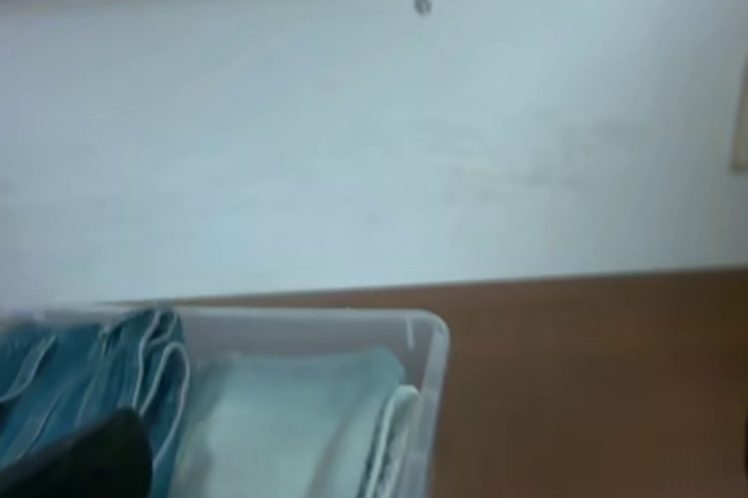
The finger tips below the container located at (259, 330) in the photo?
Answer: Yes.
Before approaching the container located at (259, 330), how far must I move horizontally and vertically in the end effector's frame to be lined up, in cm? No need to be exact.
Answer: Aligning the claw with the container located at (259, 330) in the gripper's frame takes 13 cm to the left and 19 cm down.
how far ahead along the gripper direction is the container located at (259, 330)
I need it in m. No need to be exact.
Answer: The container located at (259, 330): 0.30 m.
